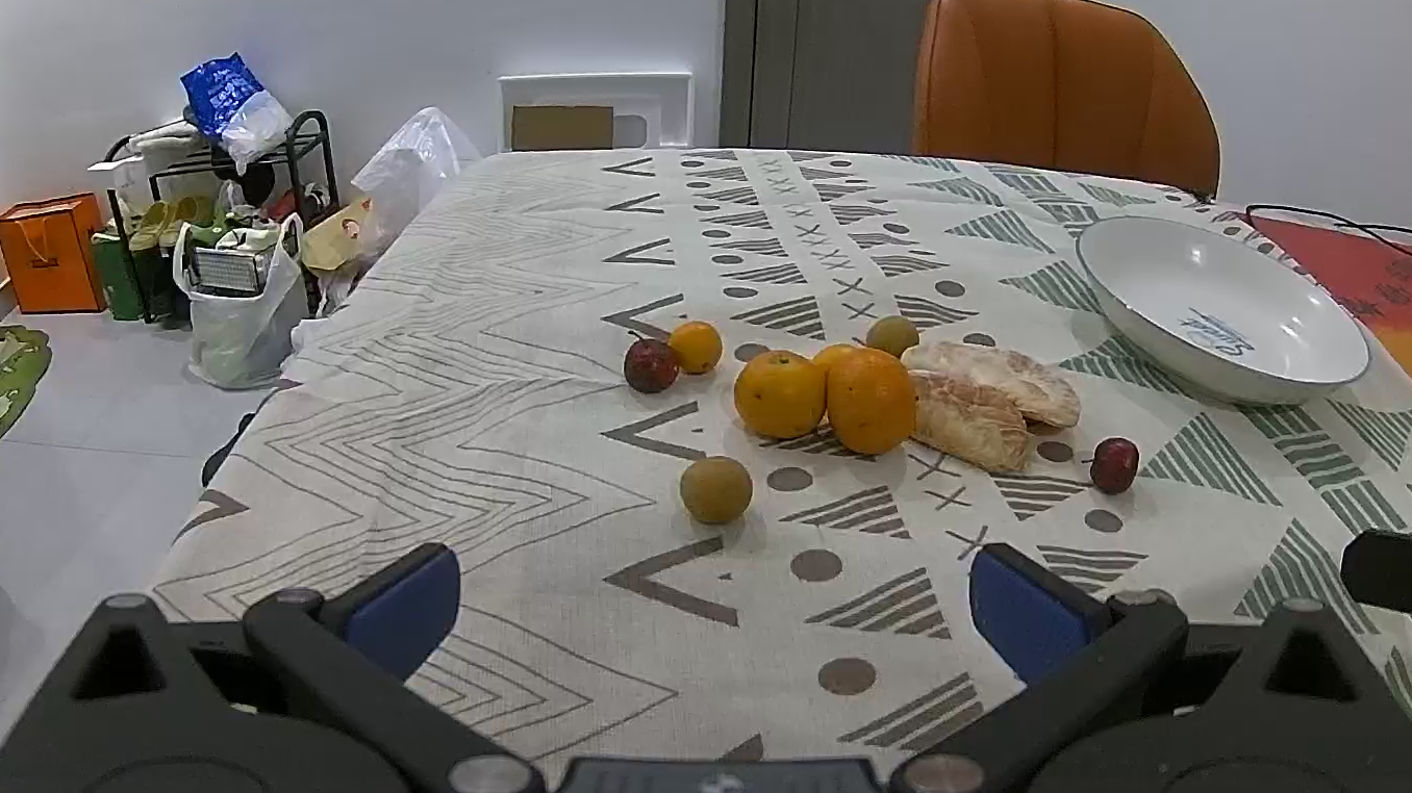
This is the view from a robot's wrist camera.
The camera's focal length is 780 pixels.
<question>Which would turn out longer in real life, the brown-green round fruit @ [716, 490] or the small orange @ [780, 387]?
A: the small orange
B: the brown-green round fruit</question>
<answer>A</answer>
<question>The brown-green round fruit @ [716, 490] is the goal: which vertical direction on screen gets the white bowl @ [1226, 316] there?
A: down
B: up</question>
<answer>A</answer>
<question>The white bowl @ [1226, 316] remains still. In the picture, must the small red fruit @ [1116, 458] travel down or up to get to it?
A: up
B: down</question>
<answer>A</answer>
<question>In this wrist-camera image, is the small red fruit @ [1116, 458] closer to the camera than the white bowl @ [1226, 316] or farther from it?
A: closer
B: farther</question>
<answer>A</answer>
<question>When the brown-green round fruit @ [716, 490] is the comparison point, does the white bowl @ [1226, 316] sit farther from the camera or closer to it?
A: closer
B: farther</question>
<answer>B</answer>
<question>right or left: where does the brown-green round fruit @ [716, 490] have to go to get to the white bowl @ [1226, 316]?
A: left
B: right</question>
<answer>B</answer>
